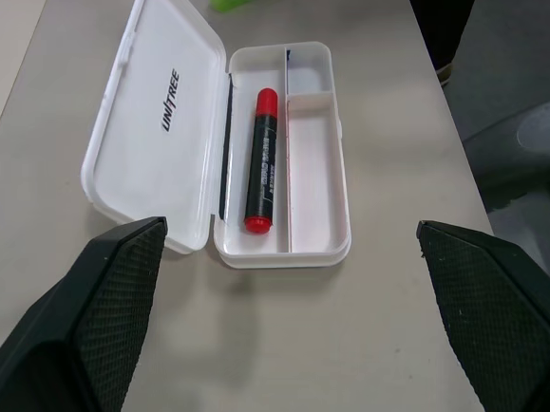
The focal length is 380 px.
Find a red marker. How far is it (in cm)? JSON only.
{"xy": [261, 183], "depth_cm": 25.5}
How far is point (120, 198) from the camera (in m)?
0.19
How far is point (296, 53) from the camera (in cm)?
32.6
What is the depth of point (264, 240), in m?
0.25
